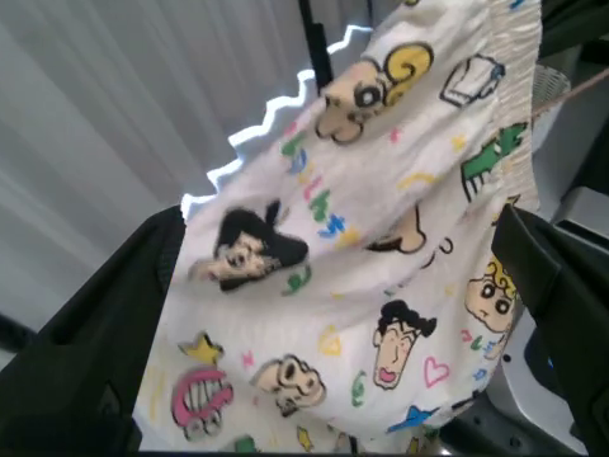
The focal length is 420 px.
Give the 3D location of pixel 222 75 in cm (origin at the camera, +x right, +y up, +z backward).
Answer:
(-26.9, 49.9, -135.4)

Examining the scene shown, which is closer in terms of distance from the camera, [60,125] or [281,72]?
[60,125]

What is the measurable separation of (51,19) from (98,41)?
0.383 ft

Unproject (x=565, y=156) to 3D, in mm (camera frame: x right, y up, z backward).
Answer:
(884, 243, -1391)

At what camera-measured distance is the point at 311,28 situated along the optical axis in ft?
2.548

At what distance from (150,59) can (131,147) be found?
0.288m

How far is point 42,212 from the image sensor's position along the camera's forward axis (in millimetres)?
1236

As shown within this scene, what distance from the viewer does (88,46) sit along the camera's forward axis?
1.075 m

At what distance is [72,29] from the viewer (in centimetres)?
102.9

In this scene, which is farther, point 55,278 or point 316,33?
point 55,278

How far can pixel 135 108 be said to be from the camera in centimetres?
125.0

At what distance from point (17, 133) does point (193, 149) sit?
53.6cm

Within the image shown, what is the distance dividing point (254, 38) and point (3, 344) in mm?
1258

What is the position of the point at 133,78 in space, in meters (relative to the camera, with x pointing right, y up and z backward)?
(-0.492, 0.432, -1.189)

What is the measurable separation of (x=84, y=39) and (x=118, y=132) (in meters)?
0.275

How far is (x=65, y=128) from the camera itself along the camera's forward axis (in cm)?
114.9

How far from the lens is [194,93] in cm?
134.1

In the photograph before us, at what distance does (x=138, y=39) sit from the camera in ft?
3.706

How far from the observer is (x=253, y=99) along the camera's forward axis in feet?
4.988

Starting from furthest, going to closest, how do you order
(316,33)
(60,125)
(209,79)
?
(209,79), (60,125), (316,33)

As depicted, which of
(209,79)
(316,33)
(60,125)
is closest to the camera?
(316,33)

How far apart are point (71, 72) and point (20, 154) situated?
0.261 meters

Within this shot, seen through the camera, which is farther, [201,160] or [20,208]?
[201,160]
